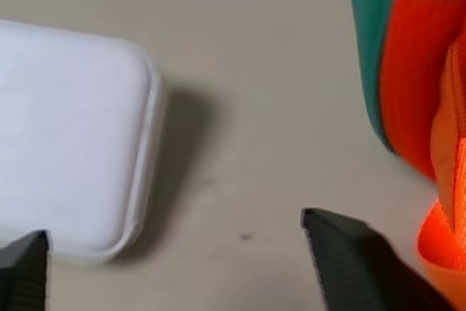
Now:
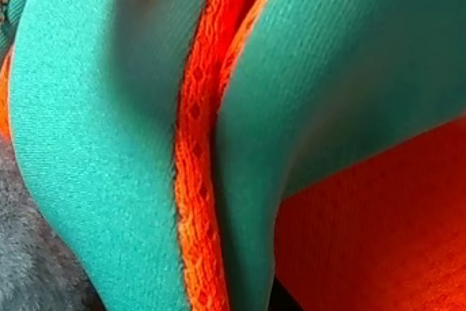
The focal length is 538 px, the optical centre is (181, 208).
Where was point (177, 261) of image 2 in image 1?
moved
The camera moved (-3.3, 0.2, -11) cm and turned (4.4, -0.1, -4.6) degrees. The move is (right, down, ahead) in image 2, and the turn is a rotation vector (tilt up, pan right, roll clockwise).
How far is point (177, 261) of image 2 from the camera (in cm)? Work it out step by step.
In image 1: it moved, so can't triangulate
Depth ≈ 7.0 cm
